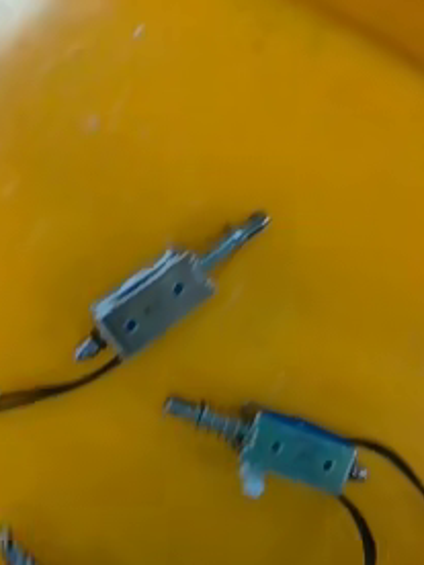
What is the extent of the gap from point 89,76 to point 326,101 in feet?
0.213

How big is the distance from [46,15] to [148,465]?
0.125 metres

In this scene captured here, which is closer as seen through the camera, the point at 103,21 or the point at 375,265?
the point at 103,21

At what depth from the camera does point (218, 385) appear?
22.8 centimetres

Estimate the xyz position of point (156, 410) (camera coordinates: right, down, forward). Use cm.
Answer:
(-1.6, 3.5, 22.5)

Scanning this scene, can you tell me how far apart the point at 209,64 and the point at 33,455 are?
0.381 feet

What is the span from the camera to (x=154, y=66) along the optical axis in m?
0.209

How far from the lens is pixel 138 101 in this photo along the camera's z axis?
8.24 inches

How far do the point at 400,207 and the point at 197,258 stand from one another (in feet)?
0.194

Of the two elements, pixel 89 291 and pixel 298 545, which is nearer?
pixel 89 291

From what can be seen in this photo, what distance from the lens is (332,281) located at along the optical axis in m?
0.230

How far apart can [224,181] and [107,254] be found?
0.122 feet

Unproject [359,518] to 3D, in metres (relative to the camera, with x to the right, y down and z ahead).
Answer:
(0.041, 0.066, 0.238)

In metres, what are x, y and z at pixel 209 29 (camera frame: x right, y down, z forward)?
(-0.001, -0.067, 0.210)

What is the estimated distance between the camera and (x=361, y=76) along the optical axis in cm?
22.2

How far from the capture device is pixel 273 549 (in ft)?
0.789

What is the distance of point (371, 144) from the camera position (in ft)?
0.740

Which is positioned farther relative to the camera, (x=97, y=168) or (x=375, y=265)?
(x=375, y=265)

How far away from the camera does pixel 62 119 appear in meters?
0.206

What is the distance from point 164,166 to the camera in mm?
214
